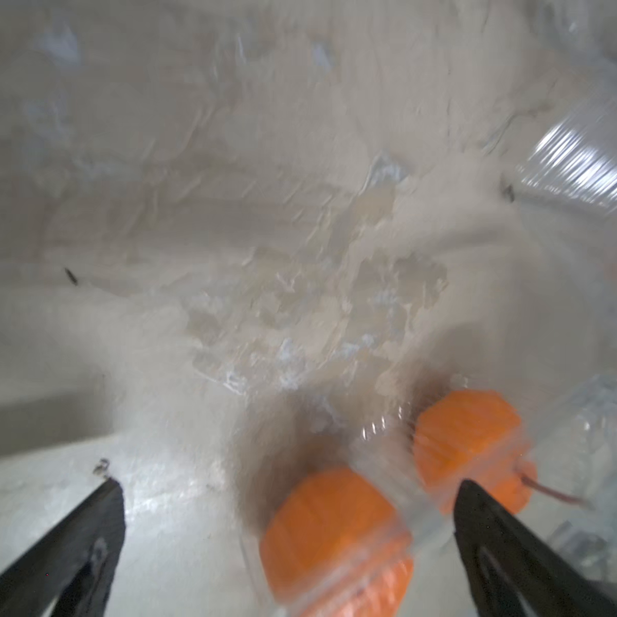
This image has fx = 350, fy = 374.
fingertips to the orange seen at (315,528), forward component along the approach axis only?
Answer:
17 mm
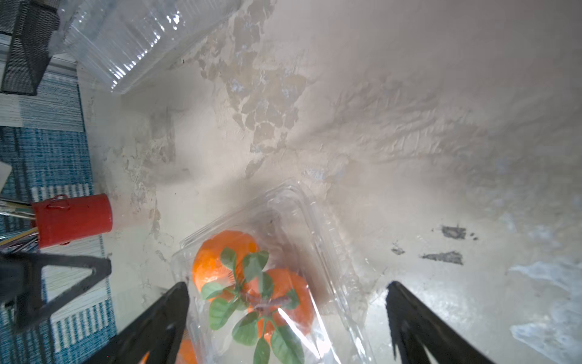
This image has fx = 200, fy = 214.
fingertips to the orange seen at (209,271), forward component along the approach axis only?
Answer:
60 mm
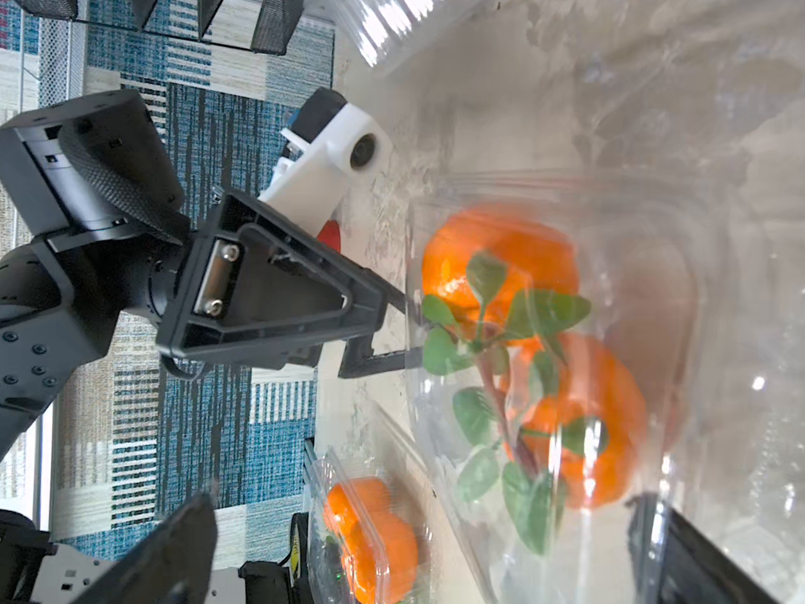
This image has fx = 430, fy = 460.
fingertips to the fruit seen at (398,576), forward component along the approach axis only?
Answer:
140 mm
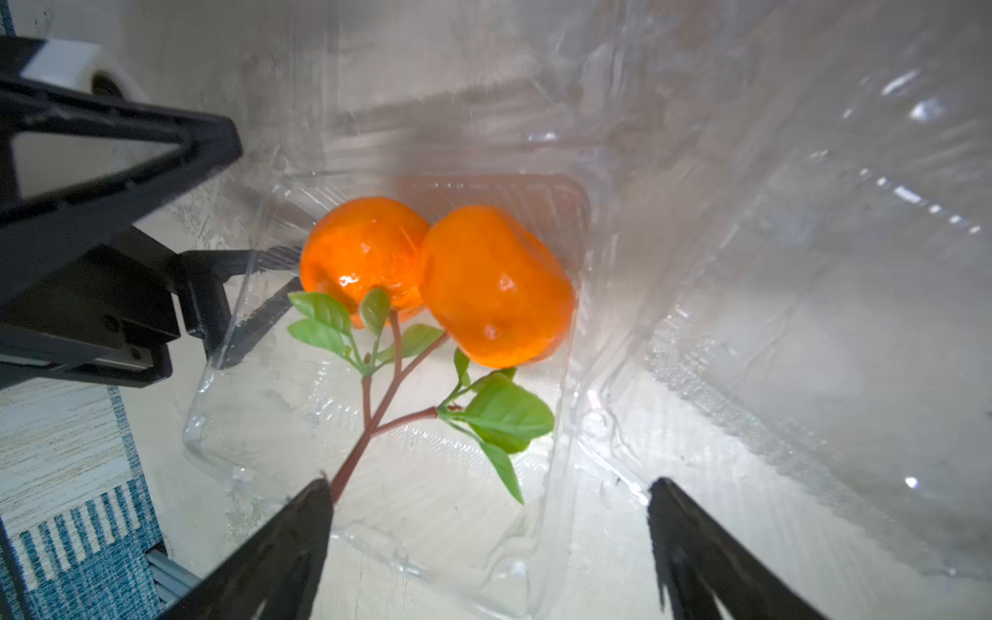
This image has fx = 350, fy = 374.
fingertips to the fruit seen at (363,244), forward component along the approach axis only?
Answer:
84 mm
